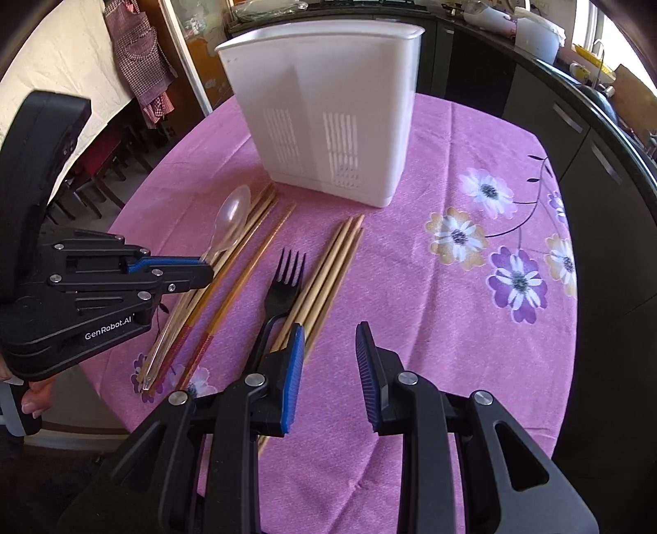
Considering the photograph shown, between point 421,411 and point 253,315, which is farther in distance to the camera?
point 253,315

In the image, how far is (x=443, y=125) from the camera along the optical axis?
0.942ft

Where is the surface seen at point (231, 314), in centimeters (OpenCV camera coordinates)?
(-7.8, 3.6, 19.6)

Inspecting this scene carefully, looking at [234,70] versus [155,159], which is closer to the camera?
[234,70]

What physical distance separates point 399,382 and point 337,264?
13.2 cm

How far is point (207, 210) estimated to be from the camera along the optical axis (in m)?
0.25

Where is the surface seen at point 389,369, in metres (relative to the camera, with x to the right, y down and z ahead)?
(0.024, 0.037, 0.088)

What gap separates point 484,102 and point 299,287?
1.16m

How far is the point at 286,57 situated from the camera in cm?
11.5

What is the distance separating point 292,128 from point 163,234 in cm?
19.0

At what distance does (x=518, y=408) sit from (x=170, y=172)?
19.30 inches

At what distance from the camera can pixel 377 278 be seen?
0.20 meters

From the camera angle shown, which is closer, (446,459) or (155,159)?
(446,459)

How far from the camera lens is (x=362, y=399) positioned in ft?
0.52

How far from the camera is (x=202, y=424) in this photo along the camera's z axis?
5.9cm

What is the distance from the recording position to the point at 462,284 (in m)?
0.19

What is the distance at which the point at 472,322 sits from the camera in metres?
0.17

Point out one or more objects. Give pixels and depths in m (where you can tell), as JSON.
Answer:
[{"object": "spoon", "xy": [232, 219], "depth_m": 0.160}, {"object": "fork", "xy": [283, 283], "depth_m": 0.200}, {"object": "hanging apron", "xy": [135, 53]}]
